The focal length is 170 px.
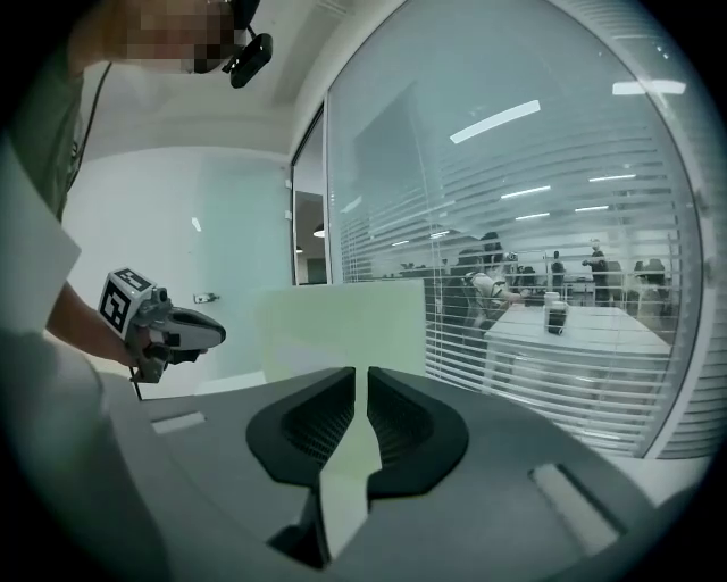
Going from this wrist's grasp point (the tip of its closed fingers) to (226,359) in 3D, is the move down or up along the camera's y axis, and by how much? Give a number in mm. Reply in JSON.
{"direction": "down", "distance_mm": 628}

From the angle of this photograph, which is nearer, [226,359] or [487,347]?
[487,347]

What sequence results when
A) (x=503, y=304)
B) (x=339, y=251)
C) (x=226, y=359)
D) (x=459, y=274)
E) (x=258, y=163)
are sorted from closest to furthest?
(x=503, y=304)
(x=459, y=274)
(x=339, y=251)
(x=226, y=359)
(x=258, y=163)

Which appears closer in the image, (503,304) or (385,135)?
(503,304)

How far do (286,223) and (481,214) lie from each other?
5.532 ft

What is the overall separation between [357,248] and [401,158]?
357mm

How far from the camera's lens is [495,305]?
0.30 metres

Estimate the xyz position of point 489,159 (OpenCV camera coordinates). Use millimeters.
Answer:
(257, -254, 260)

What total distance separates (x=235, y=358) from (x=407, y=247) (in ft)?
5.52

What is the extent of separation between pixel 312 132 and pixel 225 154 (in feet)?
3.13

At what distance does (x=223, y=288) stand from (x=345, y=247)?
1260 millimetres

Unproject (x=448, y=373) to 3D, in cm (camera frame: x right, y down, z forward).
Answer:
(22.1, 23.8, 39.4)

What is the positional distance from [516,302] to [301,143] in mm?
1836

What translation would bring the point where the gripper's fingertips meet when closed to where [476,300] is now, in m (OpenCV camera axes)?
(0.255, -0.014, 0.230)

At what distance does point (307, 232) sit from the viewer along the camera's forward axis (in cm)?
176.6

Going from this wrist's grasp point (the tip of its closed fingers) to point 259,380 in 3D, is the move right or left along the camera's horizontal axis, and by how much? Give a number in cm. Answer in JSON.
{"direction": "left", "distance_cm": 34.9}

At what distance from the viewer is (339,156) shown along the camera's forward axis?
70.3 centimetres

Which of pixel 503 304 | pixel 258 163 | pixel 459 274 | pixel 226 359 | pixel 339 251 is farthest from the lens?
pixel 258 163

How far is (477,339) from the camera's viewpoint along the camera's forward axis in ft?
1.10

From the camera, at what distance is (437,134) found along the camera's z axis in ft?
1.10

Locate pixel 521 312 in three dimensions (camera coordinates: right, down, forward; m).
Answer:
(0.300, 0.055, 0.255)

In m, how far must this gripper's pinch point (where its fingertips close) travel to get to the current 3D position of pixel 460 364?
0.39

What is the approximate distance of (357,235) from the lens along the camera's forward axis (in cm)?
66.0

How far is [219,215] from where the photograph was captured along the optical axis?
1.20 metres

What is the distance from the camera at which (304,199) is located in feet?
5.74

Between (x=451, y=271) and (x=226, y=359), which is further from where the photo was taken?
(x=226, y=359)

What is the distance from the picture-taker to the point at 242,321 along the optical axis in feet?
4.33
